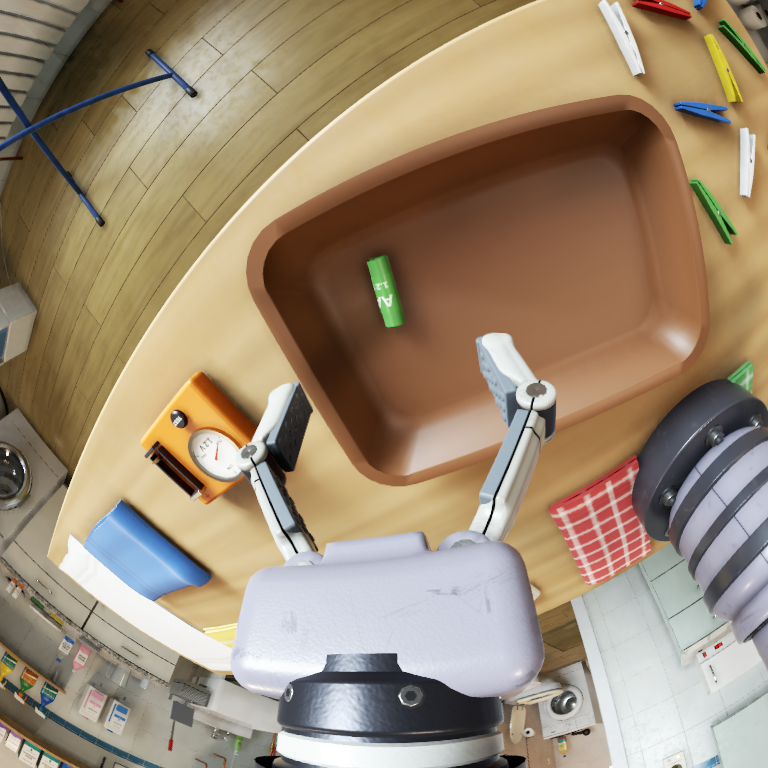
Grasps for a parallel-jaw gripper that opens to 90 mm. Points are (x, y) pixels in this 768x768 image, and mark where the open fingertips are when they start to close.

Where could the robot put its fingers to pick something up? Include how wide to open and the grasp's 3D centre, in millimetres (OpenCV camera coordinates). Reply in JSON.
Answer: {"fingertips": [[695, 93], [705, 130]], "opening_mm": 36, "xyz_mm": [273, -235, 142]}

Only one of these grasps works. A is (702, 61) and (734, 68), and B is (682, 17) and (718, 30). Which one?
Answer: A

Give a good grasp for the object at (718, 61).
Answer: [[703, 30], [738, 110]]

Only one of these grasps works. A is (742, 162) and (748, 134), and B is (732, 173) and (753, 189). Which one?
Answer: B

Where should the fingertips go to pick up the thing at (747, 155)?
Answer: [[733, 154], [756, 172]]

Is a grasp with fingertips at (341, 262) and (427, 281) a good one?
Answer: Yes

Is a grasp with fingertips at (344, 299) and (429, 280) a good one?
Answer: Yes

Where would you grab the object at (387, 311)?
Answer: [[360, 296], [413, 284]]

